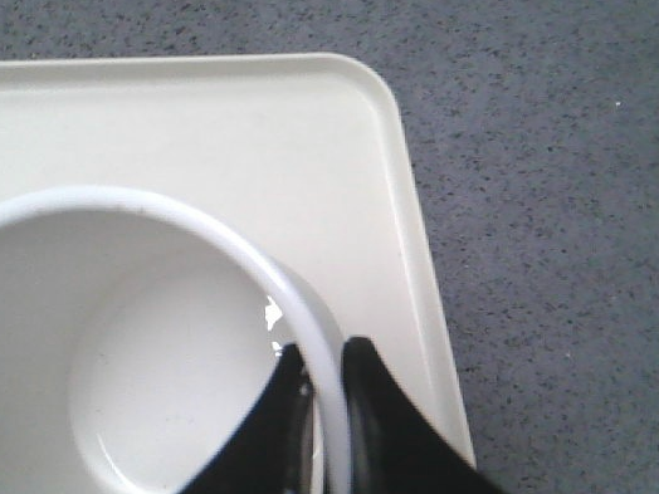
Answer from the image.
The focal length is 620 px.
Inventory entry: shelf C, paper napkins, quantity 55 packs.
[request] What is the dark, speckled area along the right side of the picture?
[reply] A grey speckled surface
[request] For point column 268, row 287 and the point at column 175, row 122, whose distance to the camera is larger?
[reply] The point at column 175, row 122
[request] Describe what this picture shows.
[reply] A close-up view from above shows a white round container on a flat, off-white rectangular tray with rounded corners, resting on a dark grey speckled surface, with dark gripper fingers at the container's rim.
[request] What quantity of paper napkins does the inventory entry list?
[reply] 55 packs
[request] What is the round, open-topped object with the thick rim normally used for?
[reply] It is normally used for holding food or drink.
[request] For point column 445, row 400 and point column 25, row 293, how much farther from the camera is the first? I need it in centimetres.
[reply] ~14.2 centimeters
